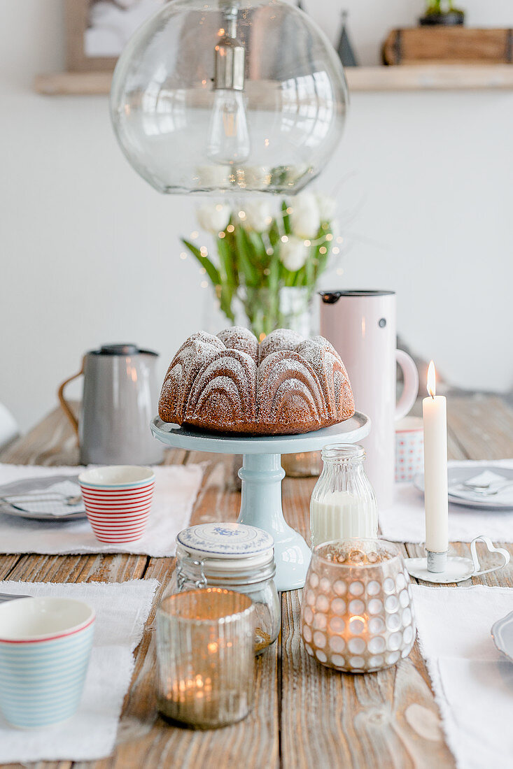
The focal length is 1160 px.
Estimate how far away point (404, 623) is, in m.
1.109
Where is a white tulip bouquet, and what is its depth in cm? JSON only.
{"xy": [265, 254], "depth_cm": 203.2}
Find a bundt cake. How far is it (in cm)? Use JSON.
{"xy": [255, 383], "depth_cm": 128.7}
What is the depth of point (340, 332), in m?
1.568
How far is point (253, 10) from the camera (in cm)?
134.1
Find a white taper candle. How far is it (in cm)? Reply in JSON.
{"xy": [434, 468], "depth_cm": 127.3}
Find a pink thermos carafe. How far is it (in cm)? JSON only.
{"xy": [372, 372], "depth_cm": 156.1}
